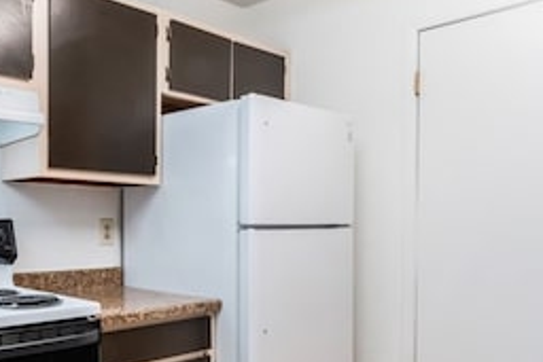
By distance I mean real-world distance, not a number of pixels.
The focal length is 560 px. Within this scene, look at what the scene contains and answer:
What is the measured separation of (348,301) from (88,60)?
161 centimetres

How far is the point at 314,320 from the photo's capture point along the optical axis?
252 cm

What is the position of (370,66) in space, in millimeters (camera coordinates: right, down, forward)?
(435, -554, 3076)

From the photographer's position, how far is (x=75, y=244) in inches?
95.7

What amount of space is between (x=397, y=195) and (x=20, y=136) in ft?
5.93

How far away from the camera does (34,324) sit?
59.5 inches

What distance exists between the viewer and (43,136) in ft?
6.46

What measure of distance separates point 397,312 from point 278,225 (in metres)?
0.92

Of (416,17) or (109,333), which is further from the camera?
(416,17)

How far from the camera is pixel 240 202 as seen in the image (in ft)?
7.33

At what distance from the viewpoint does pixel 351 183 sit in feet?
9.22

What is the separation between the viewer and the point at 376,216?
3006 mm

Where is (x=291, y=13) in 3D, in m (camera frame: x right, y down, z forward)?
(0.06, -0.92, 3.36)

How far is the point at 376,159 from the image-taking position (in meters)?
3.03

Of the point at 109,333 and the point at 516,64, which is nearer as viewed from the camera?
the point at 109,333

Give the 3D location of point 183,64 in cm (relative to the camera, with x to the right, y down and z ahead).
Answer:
(-42, -53, 262)

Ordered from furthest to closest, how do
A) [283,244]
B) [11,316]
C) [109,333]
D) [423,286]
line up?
1. [423,286]
2. [283,244]
3. [109,333]
4. [11,316]

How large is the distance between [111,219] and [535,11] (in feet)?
6.42

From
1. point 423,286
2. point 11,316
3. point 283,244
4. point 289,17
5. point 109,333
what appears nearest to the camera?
point 11,316

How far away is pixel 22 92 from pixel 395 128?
1831 millimetres

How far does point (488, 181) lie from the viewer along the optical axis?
271cm

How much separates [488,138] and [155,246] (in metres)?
1.49

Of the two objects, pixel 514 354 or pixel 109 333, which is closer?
pixel 109 333
